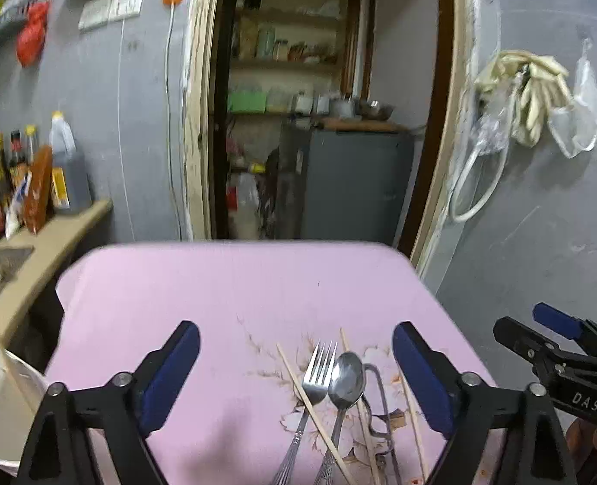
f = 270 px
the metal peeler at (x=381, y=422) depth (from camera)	19.0 centimetres.
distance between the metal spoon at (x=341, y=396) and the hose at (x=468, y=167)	60.5 centimetres.
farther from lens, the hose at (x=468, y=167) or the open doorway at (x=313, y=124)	The open doorway.
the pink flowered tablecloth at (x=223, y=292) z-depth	31.2 centimetres.
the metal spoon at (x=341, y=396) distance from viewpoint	20.9 centimetres.
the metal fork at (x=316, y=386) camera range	22.5 centimetres.
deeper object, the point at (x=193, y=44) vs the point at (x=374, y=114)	The point at (x=374, y=114).
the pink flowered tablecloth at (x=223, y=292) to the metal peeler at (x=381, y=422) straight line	22.9 centimetres.
